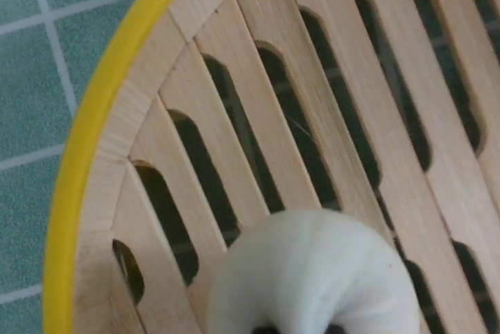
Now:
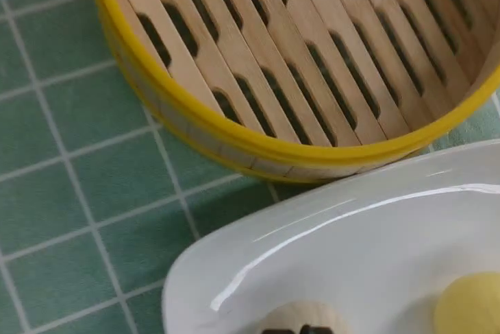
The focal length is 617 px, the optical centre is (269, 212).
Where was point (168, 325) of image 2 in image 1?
out of view
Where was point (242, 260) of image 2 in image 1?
out of view
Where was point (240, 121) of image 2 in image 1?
out of view
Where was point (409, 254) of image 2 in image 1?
out of view
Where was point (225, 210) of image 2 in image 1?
out of view
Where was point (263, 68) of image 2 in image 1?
out of view
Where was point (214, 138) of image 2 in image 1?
out of view
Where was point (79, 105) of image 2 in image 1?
out of view
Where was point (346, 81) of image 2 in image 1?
out of view
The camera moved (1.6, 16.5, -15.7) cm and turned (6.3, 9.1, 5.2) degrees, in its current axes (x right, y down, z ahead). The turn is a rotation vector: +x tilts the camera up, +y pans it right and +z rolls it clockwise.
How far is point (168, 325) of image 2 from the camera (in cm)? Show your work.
Match in image 1: out of view, so can't triangulate
Estimated depth: about 30.0 cm
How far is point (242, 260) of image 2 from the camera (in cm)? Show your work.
Match in image 1: out of view, so can't triangulate
Estimated depth: about 31.9 cm
